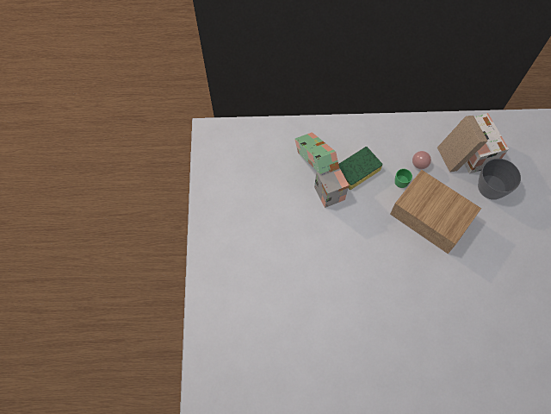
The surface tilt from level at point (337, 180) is 0°.
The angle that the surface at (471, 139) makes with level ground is 72°.
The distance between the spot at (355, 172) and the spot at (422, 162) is 14.6 cm.
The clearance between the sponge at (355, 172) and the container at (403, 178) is 3.4 cm.
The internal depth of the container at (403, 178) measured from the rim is 2.5 cm.
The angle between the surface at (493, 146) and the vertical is 90°.
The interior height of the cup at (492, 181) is 5.5 cm.
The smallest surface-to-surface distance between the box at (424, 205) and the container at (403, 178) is 0.6 cm.
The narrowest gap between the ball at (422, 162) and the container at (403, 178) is 2.5 cm.
